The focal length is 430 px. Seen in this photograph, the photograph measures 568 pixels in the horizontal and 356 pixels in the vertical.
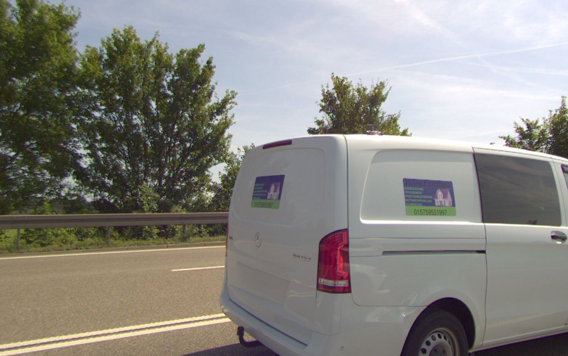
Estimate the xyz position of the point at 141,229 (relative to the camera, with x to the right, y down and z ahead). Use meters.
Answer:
(-0.68, 0.24, 2.04)

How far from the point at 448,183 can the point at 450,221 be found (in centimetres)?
27

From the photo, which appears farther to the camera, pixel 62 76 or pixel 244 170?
pixel 62 76

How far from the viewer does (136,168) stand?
2.08m

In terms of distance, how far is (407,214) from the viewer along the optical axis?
9.70 feet

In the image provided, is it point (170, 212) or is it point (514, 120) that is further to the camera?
point (514, 120)

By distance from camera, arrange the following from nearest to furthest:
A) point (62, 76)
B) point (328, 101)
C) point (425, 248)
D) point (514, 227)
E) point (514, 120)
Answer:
point (425, 248)
point (514, 227)
point (62, 76)
point (328, 101)
point (514, 120)

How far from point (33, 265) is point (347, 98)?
578 inches

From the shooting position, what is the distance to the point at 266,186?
94.8 inches

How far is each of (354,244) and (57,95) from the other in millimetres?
14841

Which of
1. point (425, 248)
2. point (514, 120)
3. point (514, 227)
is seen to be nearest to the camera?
point (425, 248)

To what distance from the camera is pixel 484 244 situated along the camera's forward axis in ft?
10.6

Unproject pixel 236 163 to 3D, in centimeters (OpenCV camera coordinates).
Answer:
(-26, -8, 236)

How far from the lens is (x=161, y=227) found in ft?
6.85

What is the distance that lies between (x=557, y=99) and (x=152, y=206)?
104 ft

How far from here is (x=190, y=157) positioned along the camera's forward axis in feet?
7.35

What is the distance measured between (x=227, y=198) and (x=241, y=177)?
0.15 m

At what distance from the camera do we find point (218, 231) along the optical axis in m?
2.19

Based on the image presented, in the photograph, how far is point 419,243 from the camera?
2.87 m

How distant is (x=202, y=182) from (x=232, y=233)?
0.30 metres

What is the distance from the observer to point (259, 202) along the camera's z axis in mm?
2356

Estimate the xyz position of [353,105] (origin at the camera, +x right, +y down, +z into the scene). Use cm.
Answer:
(303, -305, 1867)

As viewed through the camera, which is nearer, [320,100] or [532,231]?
[532,231]
